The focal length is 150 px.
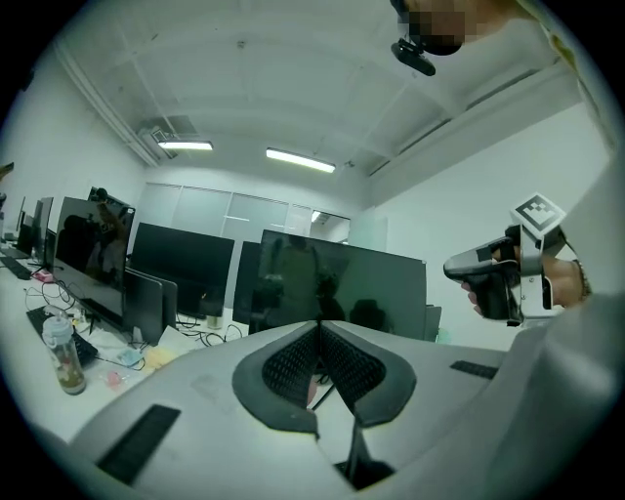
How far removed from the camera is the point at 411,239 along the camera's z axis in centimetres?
181.3

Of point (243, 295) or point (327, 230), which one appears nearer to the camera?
point (243, 295)

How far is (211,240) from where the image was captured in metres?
0.581

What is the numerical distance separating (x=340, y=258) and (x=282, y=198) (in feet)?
8.747

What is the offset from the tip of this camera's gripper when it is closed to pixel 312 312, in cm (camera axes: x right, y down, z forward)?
(-1.2, 10.2, 22.8)

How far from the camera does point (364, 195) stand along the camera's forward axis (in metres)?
3.251

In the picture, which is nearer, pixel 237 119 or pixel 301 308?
pixel 301 308

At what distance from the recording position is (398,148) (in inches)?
90.79

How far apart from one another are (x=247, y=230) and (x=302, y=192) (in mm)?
1311

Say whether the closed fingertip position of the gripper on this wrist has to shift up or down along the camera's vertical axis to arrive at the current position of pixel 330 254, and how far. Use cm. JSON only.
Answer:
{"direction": "up", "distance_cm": 3.6}

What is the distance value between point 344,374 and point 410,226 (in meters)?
2.275

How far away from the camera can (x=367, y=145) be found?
7.362ft

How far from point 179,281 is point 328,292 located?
0.650 m

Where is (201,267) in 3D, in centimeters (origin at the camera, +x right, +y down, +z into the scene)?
(-49.4, 8.5, 55.0)

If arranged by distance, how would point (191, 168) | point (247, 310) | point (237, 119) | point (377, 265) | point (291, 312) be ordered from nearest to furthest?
1. point (291, 312)
2. point (377, 265)
3. point (247, 310)
4. point (237, 119)
5. point (191, 168)

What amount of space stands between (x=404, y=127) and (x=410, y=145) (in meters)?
0.327

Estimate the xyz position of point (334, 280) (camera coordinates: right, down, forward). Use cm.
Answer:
(5.1, 8.5, 37.1)

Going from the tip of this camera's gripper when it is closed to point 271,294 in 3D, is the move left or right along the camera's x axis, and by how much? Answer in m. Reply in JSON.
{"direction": "left", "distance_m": 0.104}

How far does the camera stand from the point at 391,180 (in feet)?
8.433

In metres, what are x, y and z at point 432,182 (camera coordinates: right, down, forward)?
(1.597, -0.892, 1.587)

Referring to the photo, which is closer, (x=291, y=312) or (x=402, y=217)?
(x=291, y=312)

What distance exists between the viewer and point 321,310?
345mm

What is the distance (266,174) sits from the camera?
2703 millimetres

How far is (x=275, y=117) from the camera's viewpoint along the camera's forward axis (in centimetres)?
187.9

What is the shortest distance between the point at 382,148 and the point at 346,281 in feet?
9.857

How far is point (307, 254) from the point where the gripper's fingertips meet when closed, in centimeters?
25.8

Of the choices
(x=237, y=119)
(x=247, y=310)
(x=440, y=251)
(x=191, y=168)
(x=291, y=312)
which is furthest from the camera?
(x=191, y=168)
